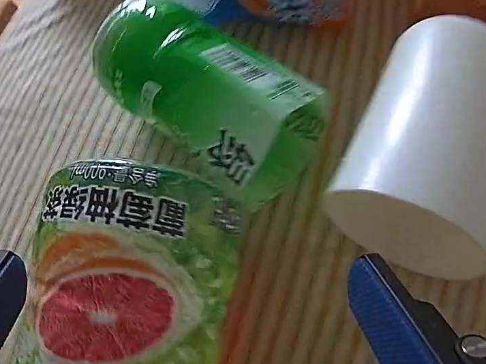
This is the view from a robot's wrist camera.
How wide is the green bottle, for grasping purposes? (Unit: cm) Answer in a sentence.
I'd estimate 5.4 centimeters.

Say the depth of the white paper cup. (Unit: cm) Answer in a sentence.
It's roughly 11.8 centimeters from the lens.

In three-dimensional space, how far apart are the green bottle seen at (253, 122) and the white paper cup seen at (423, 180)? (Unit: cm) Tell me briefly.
About 7.0 centimeters.

